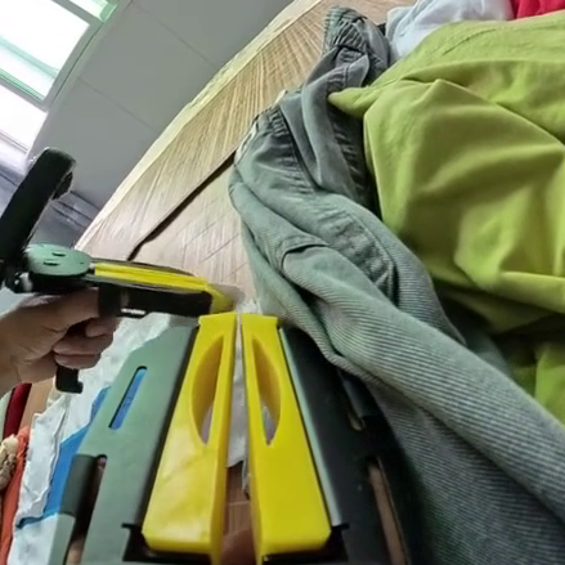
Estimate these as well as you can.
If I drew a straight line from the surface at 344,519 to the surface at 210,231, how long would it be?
approximately 19.6 inches
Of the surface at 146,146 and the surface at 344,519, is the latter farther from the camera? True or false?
false
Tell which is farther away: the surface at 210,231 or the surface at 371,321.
the surface at 210,231
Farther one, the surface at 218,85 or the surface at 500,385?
the surface at 218,85
